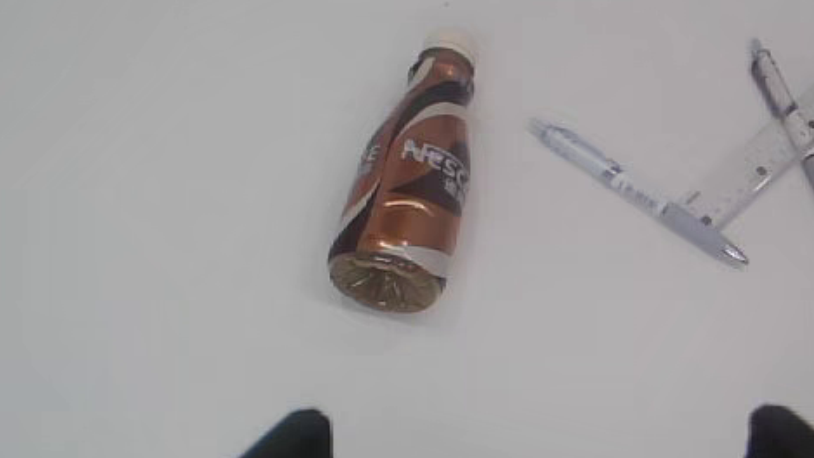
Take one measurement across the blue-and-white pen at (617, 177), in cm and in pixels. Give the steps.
Actual size ≈ 14.9 cm
Endpoints: (531, 120), (745, 262)
Size in pixels = √((745 − 531)² + (262 − 120)²) = 257 px
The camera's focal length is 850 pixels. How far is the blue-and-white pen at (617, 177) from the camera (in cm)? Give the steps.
Depth = focal length × actual size / size in pixels = 850 × 14.9 / 257 = 49.3 cm
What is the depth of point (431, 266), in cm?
40.1
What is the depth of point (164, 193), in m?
0.450
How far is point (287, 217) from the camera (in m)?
0.455
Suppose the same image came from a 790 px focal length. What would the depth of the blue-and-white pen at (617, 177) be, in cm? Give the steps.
Depth = focal length × actual size / size in pixels = 790 × 14.9 / 257 = 45.8 cm
